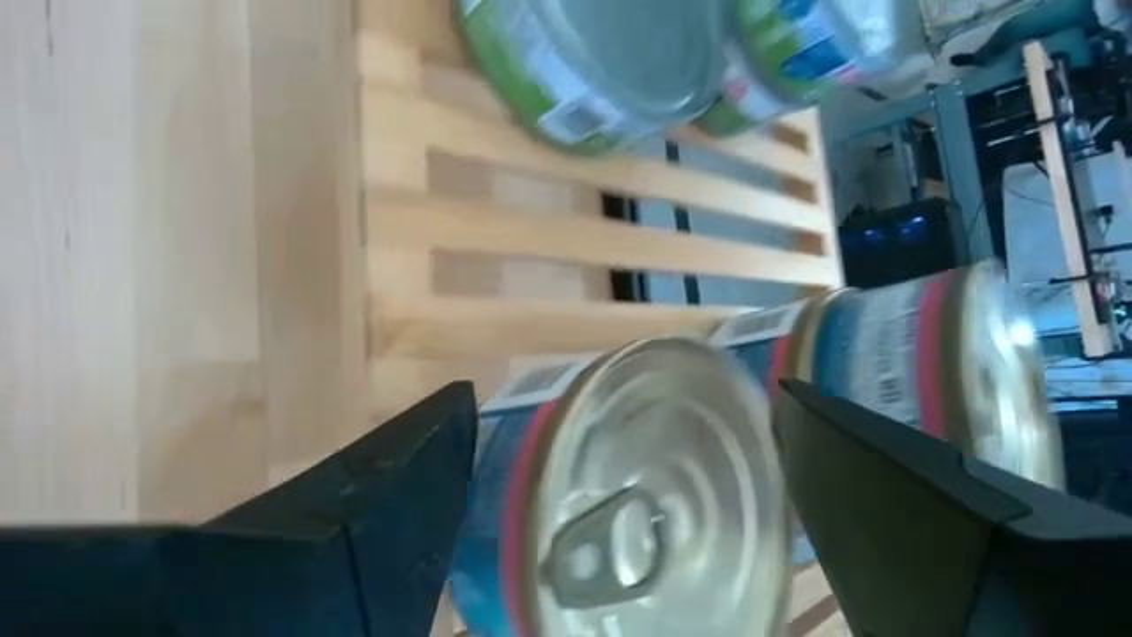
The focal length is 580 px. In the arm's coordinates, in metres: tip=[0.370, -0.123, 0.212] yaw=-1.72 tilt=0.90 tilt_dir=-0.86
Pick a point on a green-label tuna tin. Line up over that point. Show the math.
Green-label tuna tin: pixel (604, 69)
Going straight down, the gripper lands at: (585, 418)
Error right in the picture ~ 0.015 m
Error up in the picture ~ 0.095 m
Picture right, in the arm's axes = (cos(yaw), sin(yaw)) = (cos(-1.72), sin(-1.72)) = (-0.149, -0.989)
Picture up, in the arm's axes = (-sin(yaw), cos(yaw)) = (0.989, -0.149)
Move = error right * picture right + error up * picture up = 0.015 * (-0.149, -0.989) + 0.095 * (0.989, -0.149) = (0.092, -0.029) m
Target = tip + move = (0.370, -0.123) + (0.092, -0.029) = (0.462, -0.152) m
Distance to move = sqrt(0.092**2 + (-0.029)**2) = 0.096 m
Already lined up (within 0.02 m)? 0.096 >= 0.02, so no
